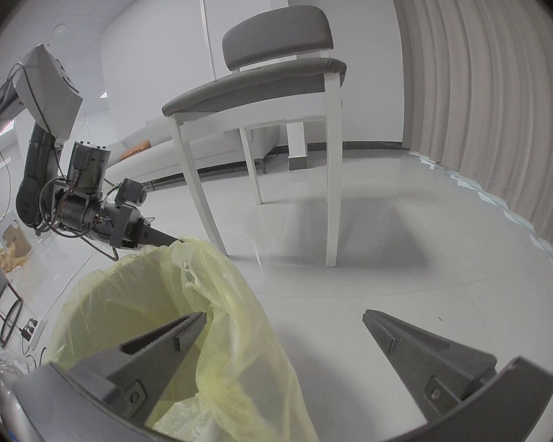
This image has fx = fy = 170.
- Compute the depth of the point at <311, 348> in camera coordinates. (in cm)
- ~26.4 cm
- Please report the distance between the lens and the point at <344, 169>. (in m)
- ~1.121 m
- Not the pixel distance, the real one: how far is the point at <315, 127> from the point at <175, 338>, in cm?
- ~203.3 cm
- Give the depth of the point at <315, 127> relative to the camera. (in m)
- ~1.717 m
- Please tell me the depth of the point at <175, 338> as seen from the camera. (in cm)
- ~5.8 cm
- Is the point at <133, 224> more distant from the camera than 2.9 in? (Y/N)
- Y
